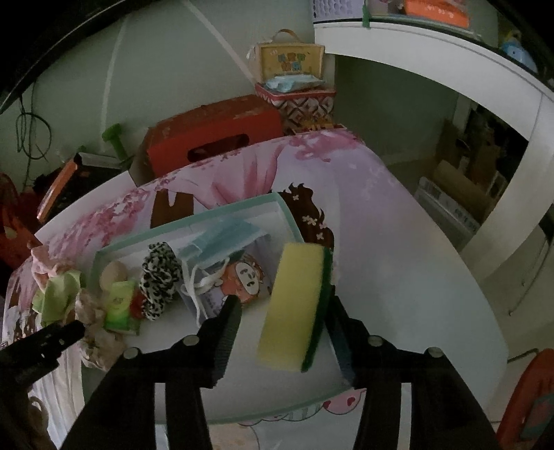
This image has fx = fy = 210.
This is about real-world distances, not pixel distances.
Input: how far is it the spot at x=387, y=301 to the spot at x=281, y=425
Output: 16.2 centimetres
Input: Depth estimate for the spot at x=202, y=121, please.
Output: 44.6 centimetres
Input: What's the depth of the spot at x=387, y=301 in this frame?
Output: 20.0 centimetres
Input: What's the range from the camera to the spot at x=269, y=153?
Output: 37.4 centimetres
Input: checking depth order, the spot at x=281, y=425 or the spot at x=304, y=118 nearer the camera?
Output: the spot at x=281, y=425
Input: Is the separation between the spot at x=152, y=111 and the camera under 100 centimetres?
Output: yep
